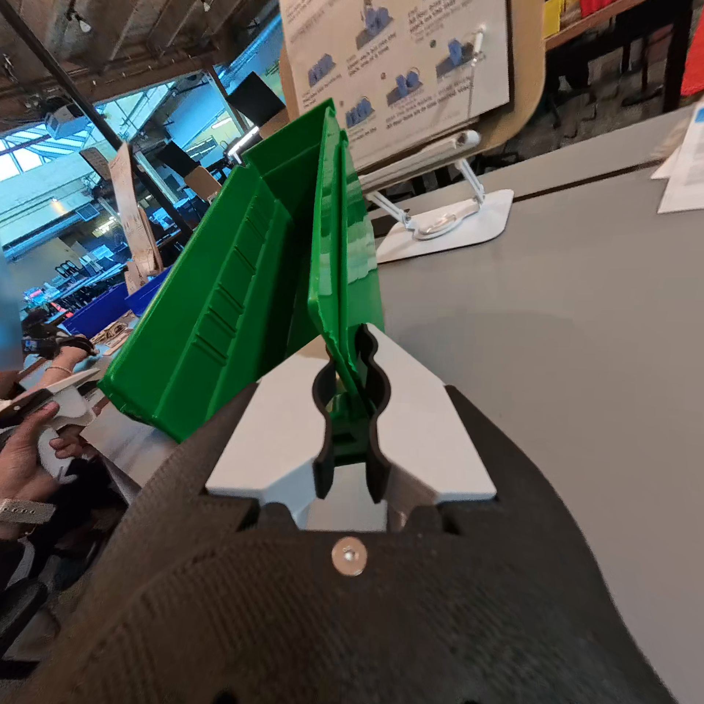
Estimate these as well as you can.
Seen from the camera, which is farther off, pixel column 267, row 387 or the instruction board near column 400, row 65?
The instruction board near column 400, row 65.

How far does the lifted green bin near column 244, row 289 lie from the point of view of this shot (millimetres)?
229mm.

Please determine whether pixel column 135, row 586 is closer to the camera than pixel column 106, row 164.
Yes.

